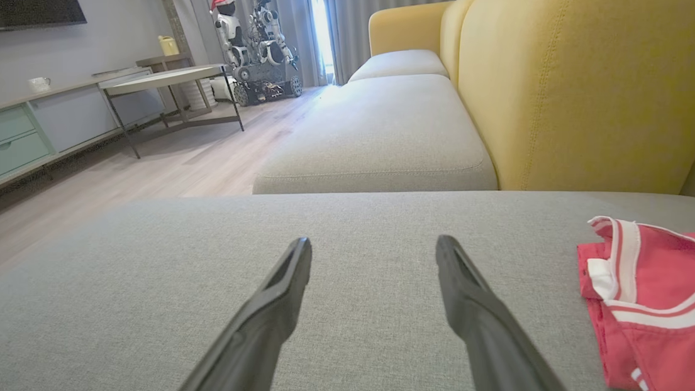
Input: Guess how far the yellow backrest at (595, 77) is from the lens. Answer in meters. Digits only.
Output: 0.455
Input: The spot at pixel (234, 188) closer than the spot at pixel (462, 123)? Answer yes or no.
Output: no
Input: Next: the spot at pixel (452, 66) or the spot at pixel (219, 138), which is closer to the camera?
Output: spot at pixel (452, 66)
